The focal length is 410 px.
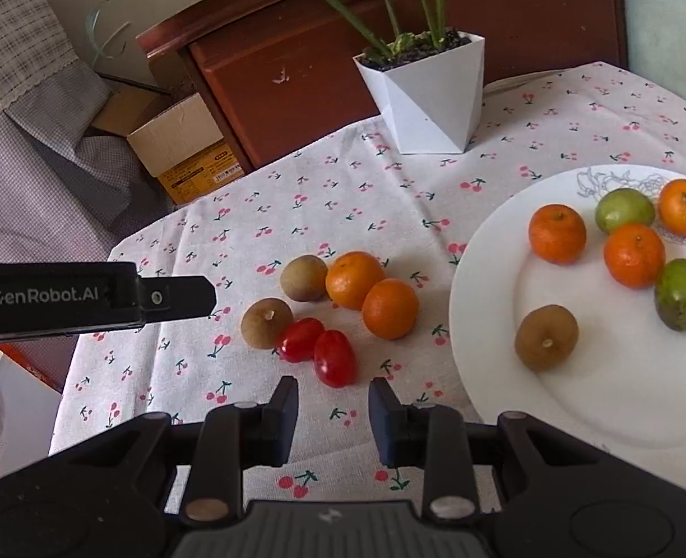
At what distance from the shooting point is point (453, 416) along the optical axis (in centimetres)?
9.1

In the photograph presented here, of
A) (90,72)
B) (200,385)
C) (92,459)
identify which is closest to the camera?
(92,459)

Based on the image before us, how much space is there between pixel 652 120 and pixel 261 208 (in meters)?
0.35

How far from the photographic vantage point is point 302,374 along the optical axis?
214 mm

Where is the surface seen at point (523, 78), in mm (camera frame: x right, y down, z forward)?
(185, -204, 363)

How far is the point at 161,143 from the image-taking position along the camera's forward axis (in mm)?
480

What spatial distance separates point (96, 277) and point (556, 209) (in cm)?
20.2

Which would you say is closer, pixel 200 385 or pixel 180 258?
pixel 200 385

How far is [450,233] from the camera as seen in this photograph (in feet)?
0.82

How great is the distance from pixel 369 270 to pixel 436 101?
0.495 ft

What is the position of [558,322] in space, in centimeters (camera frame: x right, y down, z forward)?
(8.8, 1.7, 15.3)

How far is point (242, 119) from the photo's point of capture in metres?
0.36

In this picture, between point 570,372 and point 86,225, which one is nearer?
point 570,372

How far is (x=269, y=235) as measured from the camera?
0.32 meters

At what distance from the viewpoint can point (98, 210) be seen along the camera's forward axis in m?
0.47

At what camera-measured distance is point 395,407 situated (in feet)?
0.34

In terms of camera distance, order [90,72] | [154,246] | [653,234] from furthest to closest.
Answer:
[90,72] → [154,246] → [653,234]

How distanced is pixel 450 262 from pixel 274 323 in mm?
104

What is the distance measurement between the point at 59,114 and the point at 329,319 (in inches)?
17.84

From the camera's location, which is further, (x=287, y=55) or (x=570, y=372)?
(x=287, y=55)

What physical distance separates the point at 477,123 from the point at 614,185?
0.14m

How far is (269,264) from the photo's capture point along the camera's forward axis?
0.29m

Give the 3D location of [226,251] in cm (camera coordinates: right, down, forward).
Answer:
(-9.2, -2.2, 32.1)
